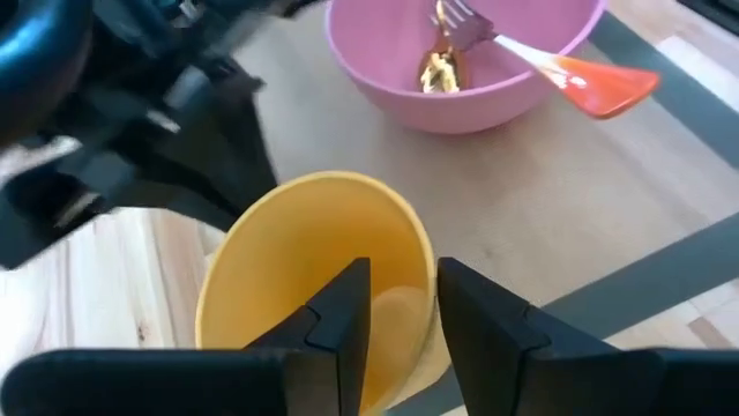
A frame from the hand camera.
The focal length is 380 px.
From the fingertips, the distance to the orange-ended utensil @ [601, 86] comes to 9 cm.
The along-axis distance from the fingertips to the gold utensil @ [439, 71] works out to 17 cm.
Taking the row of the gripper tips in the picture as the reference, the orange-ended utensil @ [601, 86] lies above it.
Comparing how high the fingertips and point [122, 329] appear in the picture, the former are higher.
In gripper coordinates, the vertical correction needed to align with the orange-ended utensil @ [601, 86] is 5 cm up.
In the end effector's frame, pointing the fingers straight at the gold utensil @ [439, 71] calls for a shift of 3 cm to the right and 6 cm up.
